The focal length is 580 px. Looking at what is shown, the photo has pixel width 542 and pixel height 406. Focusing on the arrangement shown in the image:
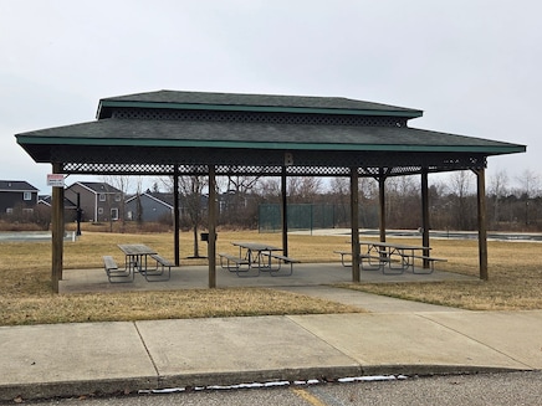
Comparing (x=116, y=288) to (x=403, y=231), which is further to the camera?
(x=403, y=231)

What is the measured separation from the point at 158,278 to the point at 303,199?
5067cm

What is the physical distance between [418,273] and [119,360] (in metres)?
10.5

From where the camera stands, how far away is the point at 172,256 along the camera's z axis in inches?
781

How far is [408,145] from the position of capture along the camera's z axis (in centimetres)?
1191

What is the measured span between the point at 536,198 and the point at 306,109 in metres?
46.5

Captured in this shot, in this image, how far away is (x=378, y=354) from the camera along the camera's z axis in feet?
19.3

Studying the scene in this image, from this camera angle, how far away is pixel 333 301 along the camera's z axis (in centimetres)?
934

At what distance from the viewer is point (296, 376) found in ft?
17.2

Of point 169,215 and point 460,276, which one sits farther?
point 169,215

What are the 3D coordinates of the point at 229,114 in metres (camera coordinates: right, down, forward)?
(-0.95, -2.00, 12.98)

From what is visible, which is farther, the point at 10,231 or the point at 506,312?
the point at 10,231

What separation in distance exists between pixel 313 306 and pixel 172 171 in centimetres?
714

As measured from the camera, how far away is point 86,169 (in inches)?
492

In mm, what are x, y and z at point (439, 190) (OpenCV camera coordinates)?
(19302, -1493, 68235)

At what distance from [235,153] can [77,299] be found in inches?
169

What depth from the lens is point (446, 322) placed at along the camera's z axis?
7683mm

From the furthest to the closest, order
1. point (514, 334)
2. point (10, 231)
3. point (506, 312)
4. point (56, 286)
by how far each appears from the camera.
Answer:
point (10, 231) → point (56, 286) → point (506, 312) → point (514, 334)

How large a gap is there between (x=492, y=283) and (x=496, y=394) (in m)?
7.86

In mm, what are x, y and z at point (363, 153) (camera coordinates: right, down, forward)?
(1944, -1058, 12359)

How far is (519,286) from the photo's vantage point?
1193 cm

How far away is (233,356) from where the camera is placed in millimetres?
5590

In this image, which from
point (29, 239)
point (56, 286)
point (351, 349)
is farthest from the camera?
point (29, 239)
